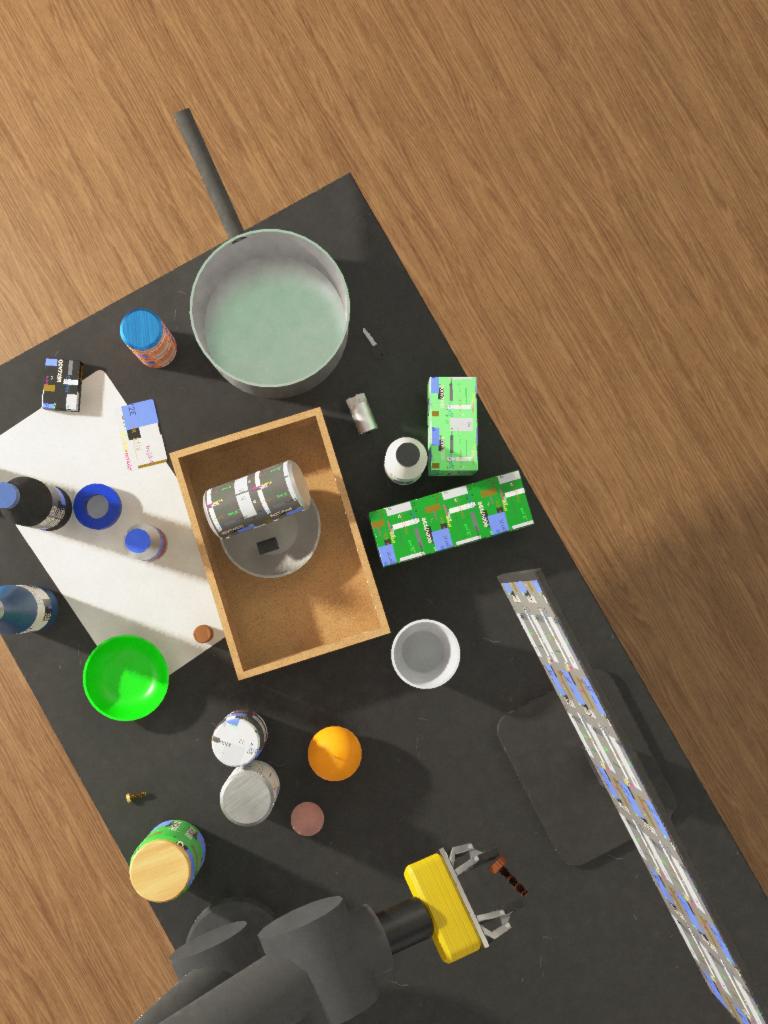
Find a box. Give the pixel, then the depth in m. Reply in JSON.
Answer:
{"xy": [62, 385], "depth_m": 1.756}

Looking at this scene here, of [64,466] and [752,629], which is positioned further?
[752,629]

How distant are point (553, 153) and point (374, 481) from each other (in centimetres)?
112.6

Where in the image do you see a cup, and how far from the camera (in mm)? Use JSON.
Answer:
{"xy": [425, 654], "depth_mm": 1760}

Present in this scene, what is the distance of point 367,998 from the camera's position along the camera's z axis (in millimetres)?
1403

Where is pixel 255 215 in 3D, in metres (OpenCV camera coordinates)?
(-0.249, -0.575, 2.603)

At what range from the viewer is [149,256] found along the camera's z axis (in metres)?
2.59

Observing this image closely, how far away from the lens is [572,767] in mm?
1749

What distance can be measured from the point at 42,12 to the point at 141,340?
1.29 meters

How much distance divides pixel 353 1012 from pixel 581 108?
1851 mm

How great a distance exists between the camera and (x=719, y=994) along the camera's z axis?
4.980ft

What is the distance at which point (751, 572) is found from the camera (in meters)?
2.58

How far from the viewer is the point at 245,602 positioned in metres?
1.76

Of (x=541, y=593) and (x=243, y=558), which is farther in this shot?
(x=243, y=558)

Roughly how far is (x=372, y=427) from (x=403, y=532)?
0.15 metres

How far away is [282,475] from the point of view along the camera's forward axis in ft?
5.42

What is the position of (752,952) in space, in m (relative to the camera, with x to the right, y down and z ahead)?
(0.480, 0.574, 1.748)

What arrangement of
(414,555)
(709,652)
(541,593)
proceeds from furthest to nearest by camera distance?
(709,652) → (414,555) → (541,593)

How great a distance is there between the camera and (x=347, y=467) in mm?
1778
